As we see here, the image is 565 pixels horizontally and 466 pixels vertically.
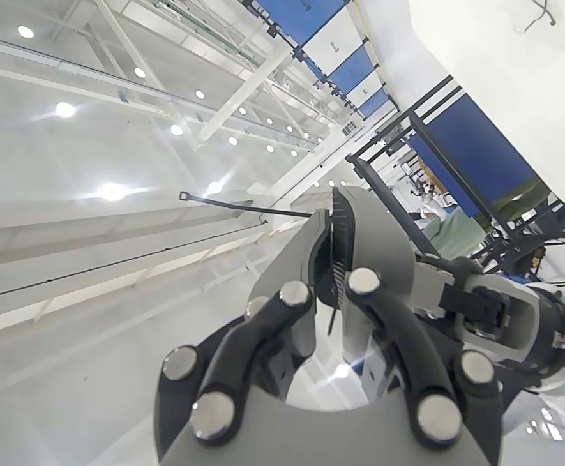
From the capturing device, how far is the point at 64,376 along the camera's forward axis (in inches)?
122.56

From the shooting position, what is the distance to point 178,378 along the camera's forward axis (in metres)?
0.075

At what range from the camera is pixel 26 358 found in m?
3.008

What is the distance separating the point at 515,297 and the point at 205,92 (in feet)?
20.560

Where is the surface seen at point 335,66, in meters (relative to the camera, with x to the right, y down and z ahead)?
(0.969, -2.957, 5.149)

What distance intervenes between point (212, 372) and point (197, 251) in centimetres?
437.8

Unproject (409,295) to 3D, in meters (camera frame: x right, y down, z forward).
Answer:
(0.042, 0.020, 0.096)

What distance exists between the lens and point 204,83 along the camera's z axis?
224.27 inches

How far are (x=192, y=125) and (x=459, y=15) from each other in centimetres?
533.6

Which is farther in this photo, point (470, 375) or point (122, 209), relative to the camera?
point (122, 209)

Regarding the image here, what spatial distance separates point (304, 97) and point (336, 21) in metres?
2.272

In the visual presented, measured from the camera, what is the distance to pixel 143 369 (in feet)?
11.697

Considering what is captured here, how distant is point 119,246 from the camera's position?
4033mm

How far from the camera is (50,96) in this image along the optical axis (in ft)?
12.414

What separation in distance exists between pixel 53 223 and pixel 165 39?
12.250 feet

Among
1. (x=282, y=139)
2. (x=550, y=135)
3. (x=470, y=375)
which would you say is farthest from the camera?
(x=282, y=139)

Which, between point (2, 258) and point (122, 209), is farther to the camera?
point (122, 209)

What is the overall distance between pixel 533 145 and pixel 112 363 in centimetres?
397.3

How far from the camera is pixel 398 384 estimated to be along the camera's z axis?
0.227ft

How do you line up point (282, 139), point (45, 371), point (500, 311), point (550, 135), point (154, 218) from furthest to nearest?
1. point (282, 139)
2. point (154, 218)
3. point (45, 371)
4. point (550, 135)
5. point (500, 311)

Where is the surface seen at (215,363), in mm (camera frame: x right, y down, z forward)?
(-15, 30, 73)

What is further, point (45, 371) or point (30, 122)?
point (30, 122)

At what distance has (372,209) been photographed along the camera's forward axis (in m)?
0.109
